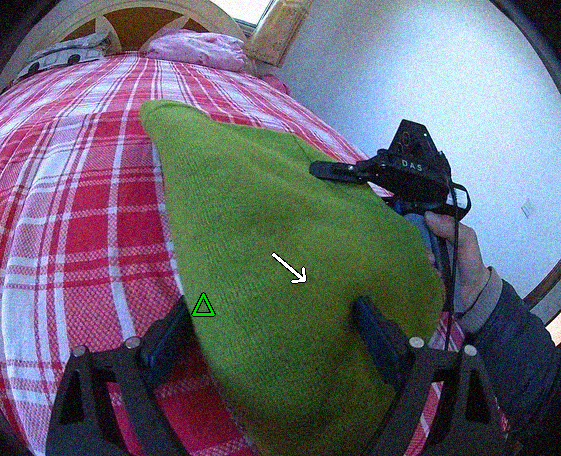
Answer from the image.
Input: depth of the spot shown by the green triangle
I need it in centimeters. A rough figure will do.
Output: 9 cm.
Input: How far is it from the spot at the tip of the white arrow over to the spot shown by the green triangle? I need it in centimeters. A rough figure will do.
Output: 5 cm.
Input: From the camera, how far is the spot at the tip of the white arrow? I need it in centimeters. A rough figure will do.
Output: 10 cm.
